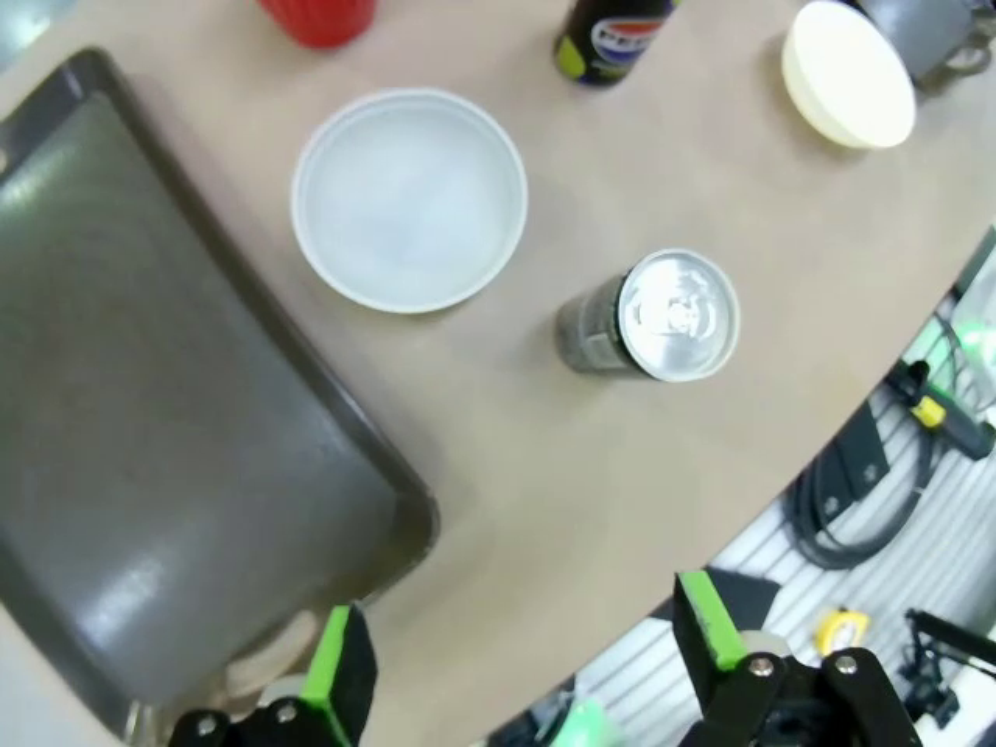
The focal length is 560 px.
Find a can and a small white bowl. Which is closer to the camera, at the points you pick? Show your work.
Can: at (662, 319), depth ≈ 20.7 cm
Small white bowl: at (410, 195), depth ≈ 29.9 cm
Comparison: 20.7 < 29.9
Closer to the camera: can
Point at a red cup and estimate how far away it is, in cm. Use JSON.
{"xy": [322, 24], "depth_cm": 25.8}
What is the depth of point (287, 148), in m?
0.291
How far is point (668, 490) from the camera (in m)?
0.327
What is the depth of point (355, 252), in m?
0.298
